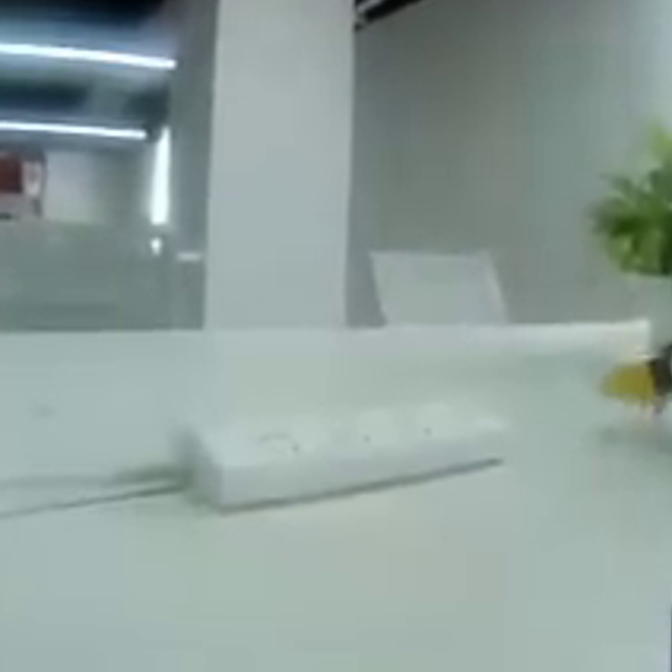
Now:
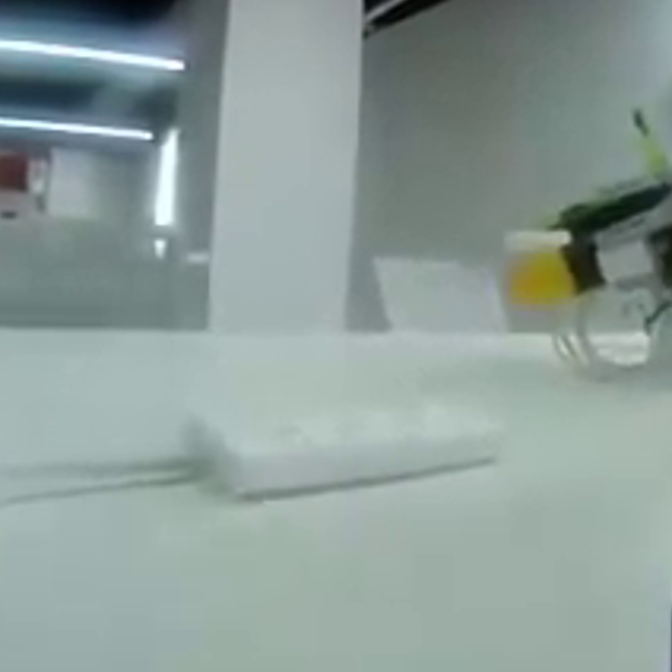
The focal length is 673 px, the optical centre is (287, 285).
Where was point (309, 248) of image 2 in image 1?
[304, 244]
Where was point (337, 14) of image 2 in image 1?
[327, 7]
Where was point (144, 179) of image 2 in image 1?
[138, 178]
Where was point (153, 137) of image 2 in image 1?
[146, 136]
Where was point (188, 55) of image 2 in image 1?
[179, 53]
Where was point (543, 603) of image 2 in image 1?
[549, 621]
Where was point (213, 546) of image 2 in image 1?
[196, 564]
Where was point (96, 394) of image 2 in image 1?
[83, 400]
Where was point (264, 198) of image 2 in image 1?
[258, 194]
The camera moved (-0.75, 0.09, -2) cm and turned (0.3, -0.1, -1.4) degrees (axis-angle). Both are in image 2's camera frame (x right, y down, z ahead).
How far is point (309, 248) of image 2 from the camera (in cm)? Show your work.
In image 1: (304, 244)
Lens distortion: small
Without the rotation = (304, 244) rotated by (-0.3, 0.1, 1.4) degrees = (306, 248)
Shift in x = 306 - 309 = -3 px, too small to triangulate
Depth ≈ 298.8 cm
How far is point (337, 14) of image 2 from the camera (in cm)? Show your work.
In image 1: (327, 7)
Lens distortion: too large to triangulate
Depth ≈ 296.8 cm
